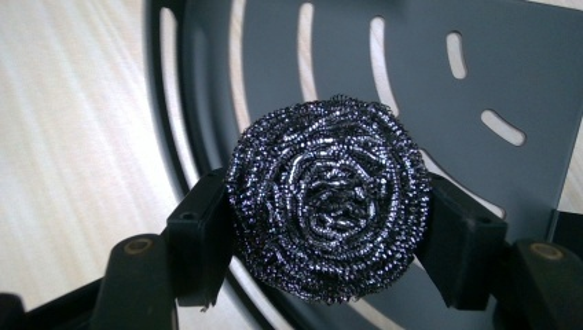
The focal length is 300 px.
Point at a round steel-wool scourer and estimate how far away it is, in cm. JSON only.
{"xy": [326, 180], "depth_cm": 6.5}
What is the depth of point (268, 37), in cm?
17.1
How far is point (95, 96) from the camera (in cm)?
18.5
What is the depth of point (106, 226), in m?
0.18
